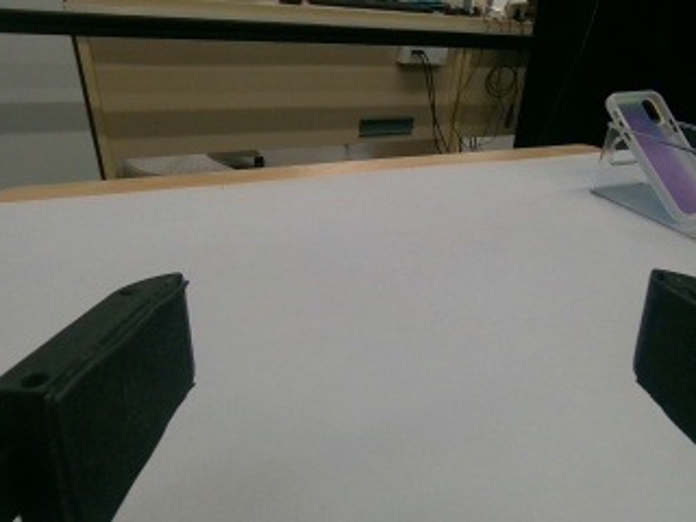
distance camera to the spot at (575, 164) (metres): 0.578
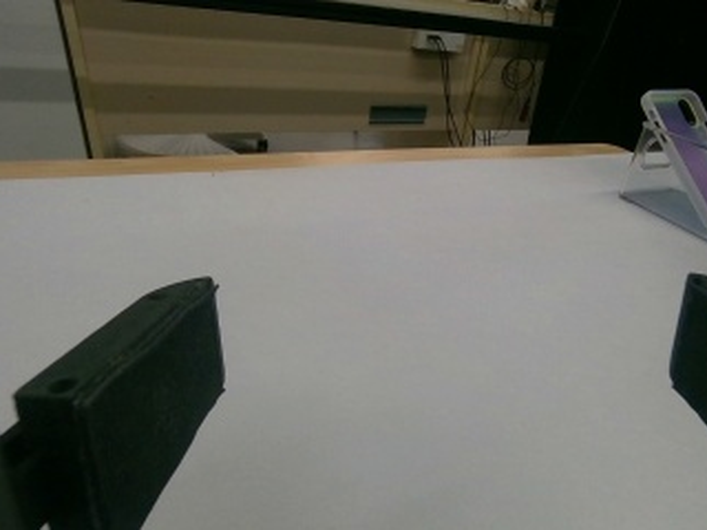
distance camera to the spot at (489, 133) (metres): 1.756
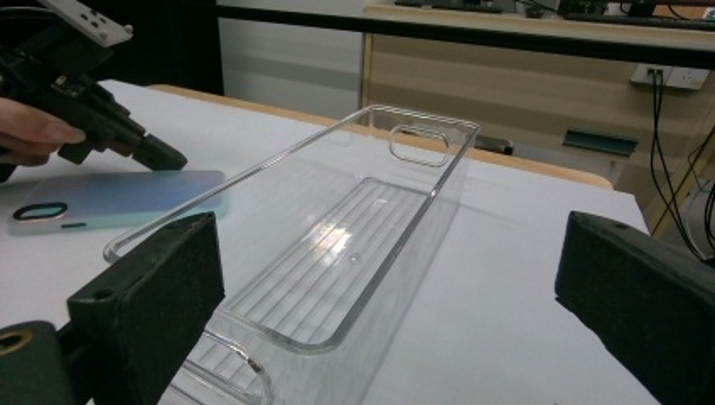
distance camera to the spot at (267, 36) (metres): 1.621
